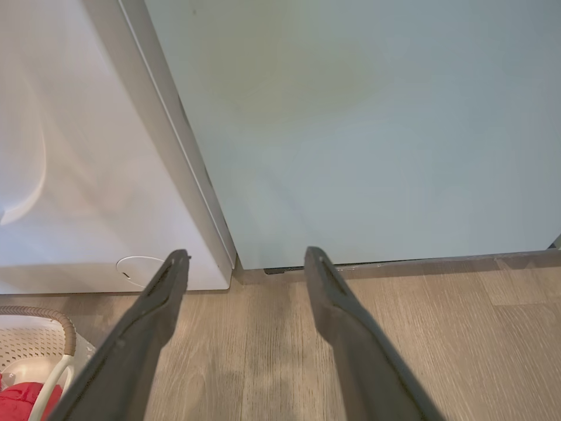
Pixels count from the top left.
(1) Say whether the spot at pixel [443, 126] is located less than 0.4 m from the camera that shot this. (Y/N)
Solution: Y
(2) checking depth order, the spot at pixel [498, 72] or the washing machine at [46, 176] nearer the camera? Don't guess: give "absent" if it isn't shown.
Solution: the spot at pixel [498, 72]
